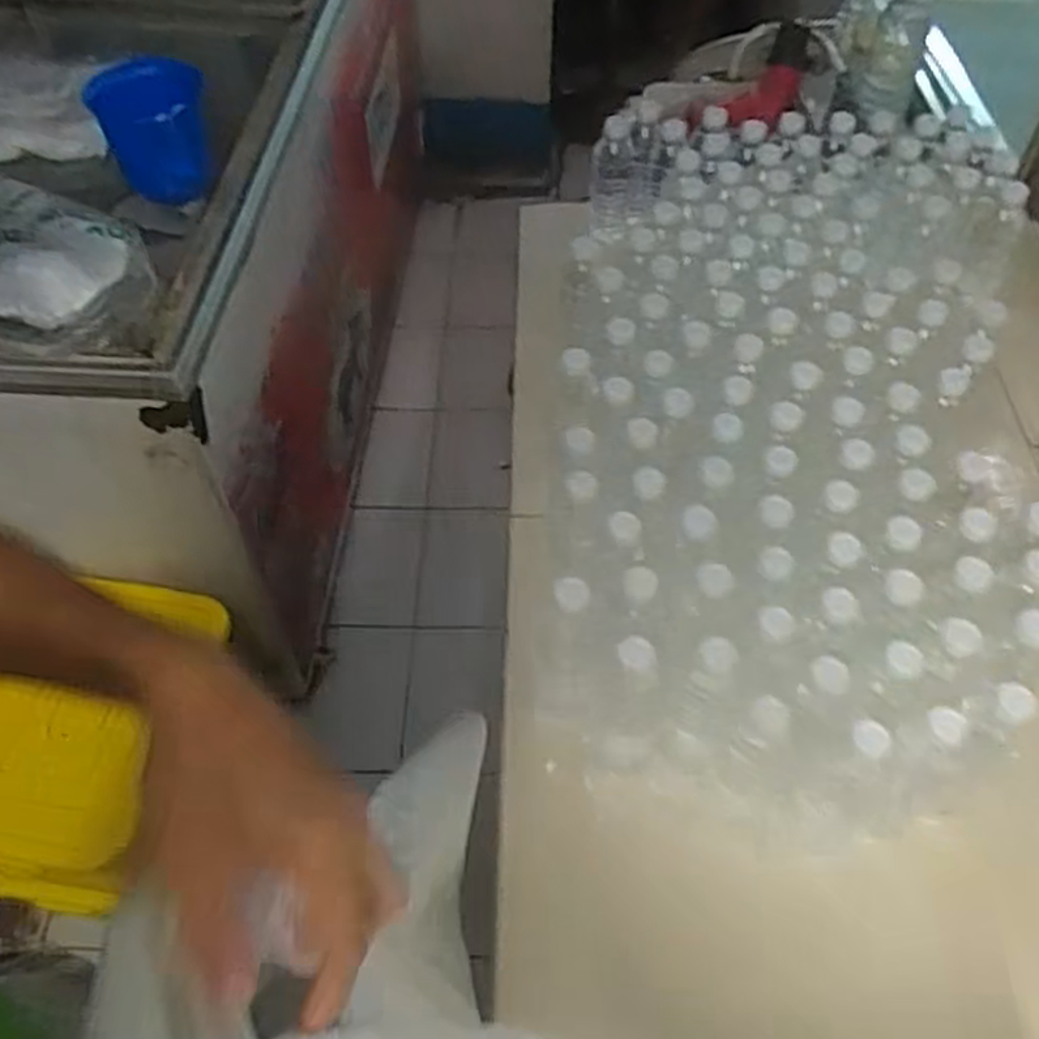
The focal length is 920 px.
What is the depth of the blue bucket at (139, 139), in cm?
120.0
